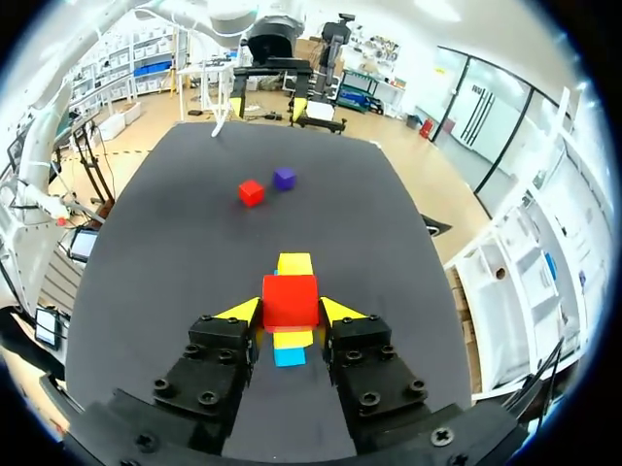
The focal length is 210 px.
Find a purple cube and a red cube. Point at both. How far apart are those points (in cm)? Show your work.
Purple cube: at (284, 179), depth ≈ 37.3 cm
Red cube: at (251, 191), depth ≈ 33.5 cm
Gap in the image plane ≈ 6.0 cm
Depth gap = 37.3 - 33.5 = 3.8 cm
Total distance = √(gap in the image plane² + depth gap²) = √(6.0² + 3.8²) = 7.1 cm
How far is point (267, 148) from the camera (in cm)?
48.1
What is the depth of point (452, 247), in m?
1.485
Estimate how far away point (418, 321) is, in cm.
25.5
